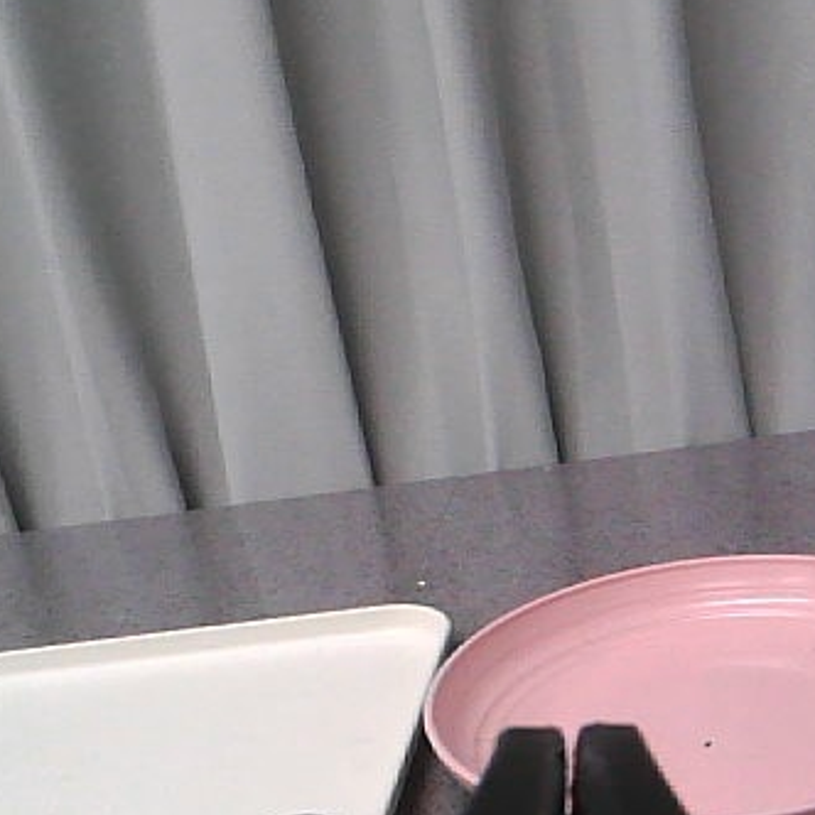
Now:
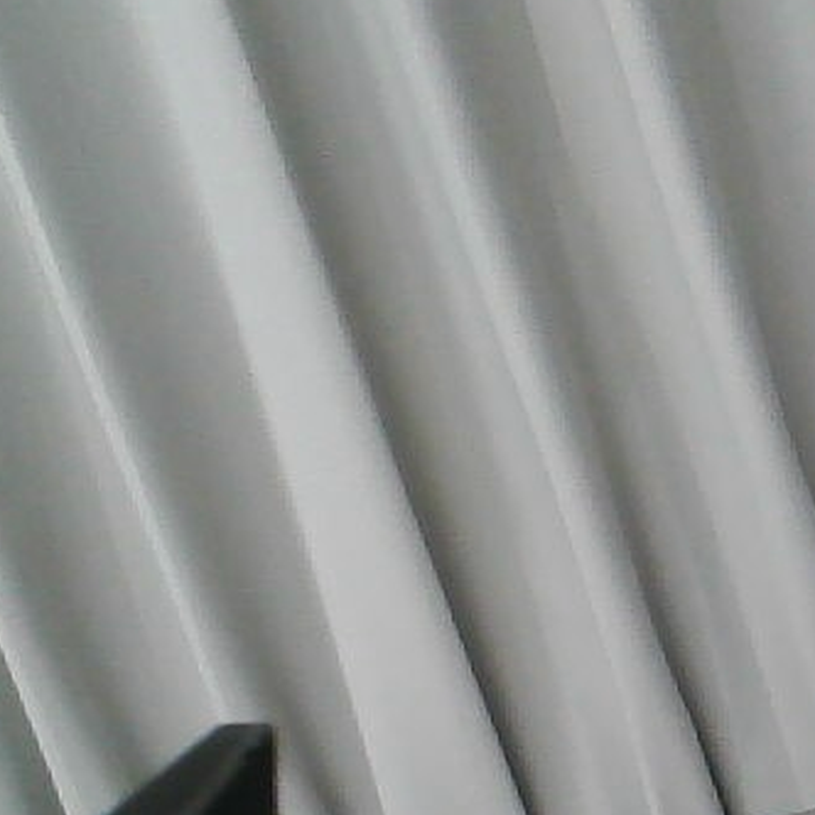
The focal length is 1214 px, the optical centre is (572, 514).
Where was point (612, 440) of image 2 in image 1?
[505, 33]
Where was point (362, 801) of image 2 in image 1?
[192, 384]
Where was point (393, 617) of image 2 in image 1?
[249, 184]
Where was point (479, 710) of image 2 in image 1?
[326, 300]
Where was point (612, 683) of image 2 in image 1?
[466, 297]
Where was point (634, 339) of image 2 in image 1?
out of view
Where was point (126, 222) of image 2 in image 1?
out of view
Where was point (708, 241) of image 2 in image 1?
out of view
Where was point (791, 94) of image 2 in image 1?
out of view
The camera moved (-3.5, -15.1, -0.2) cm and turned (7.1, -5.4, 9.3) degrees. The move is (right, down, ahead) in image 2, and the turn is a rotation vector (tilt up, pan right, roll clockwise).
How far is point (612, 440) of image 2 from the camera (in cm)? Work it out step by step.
Same point in image 1: (505, 33)
Lens distortion: small
Without the rotation = (505, 33) rotated by (-7.1, 5.4, -9.3) degrees = (558, 208)
Parallax in y = 208 − 440 = -232 px
Pixels from centre = 208 − 514 = -306 px
Depth = (focal length × move down − pixels from centre × move ahead) / parallax = (1214 × (-15.1) − (-306) × (-0.2)) / (-232) = (-18331.4 − 61.2) / (-232) = -18392.6 / (-232) = 79.3 cm
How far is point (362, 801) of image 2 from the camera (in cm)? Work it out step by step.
Same point in image 1: (192, 384)
Lens distortion: small
Without the rotation = (192, 384) rotated by (-7.1, 5.4, -9.3) degrees = (311, 588)
Parallax in y = 588 − 801 = -213 px
Pixels from centre = 588 − 514 = 74 px
Depth = (focal length × move down − pixels from centre × move ahead) / parallax = (1214 × (-15.1) − 74 × (-0.2)) / (-213) = (-18331.4 − (-14.8)) / (-213) = -18316.6 / (-213) = 86.0 cm
